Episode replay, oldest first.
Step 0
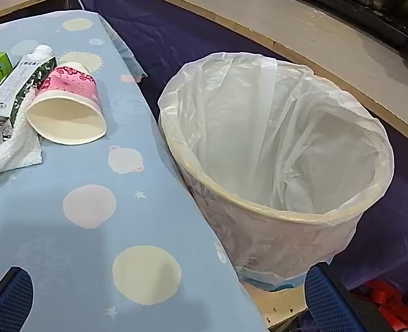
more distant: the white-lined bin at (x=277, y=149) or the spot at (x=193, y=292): the white-lined bin at (x=277, y=149)
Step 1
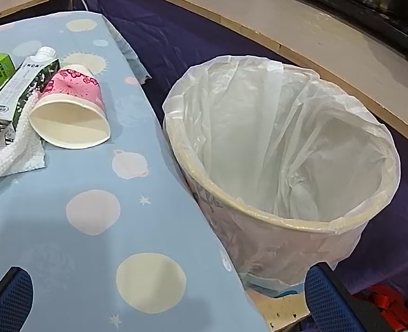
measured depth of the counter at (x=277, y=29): 47.4 centimetres
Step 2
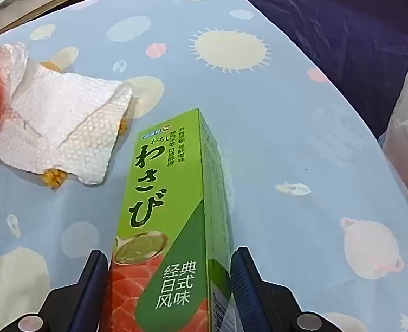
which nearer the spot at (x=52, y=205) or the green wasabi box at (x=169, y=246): the green wasabi box at (x=169, y=246)
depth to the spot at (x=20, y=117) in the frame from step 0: 28.7 centimetres
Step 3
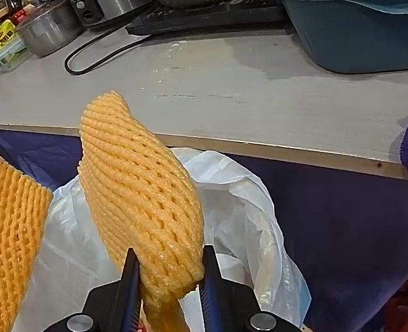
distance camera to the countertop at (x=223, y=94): 35.1 centimetres
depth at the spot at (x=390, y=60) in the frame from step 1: 47.3 centimetres
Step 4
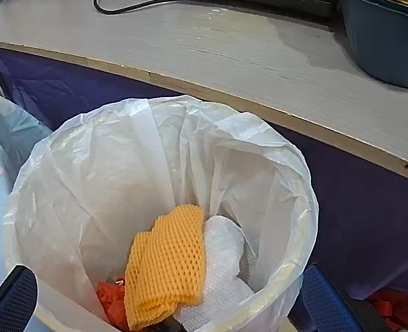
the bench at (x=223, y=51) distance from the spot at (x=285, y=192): 20.3 centimetres
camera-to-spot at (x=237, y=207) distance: 35.9 centimetres
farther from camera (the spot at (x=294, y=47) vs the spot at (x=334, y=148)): the spot at (x=294, y=47)
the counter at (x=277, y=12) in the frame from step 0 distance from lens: 52.8 centimetres
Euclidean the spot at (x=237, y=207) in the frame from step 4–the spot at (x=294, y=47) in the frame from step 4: 20.2 centimetres
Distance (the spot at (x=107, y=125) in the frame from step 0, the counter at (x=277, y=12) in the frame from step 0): 36.5 centimetres
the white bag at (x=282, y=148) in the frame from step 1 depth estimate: 48.1 centimetres
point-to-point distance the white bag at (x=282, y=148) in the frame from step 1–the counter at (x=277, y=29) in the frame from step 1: 18.1 centimetres
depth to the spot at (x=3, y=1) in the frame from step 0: 67.2 centimetres
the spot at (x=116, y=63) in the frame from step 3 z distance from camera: 52.8 centimetres
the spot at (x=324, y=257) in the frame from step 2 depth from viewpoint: 16.1 centimetres
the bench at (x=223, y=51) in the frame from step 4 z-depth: 38.1 centimetres
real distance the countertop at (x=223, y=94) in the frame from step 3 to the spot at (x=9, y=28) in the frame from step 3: 94.5 centimetres
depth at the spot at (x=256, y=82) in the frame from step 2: 24.6 centimetres
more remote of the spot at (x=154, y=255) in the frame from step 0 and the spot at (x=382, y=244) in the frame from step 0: the spot at (x=382, y=244) in the frame from step 0
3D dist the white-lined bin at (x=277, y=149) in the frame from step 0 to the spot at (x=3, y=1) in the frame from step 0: 75.4 centimetres
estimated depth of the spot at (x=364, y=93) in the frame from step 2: 53.1 centimetres
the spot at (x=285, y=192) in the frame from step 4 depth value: 25.6 centimetres
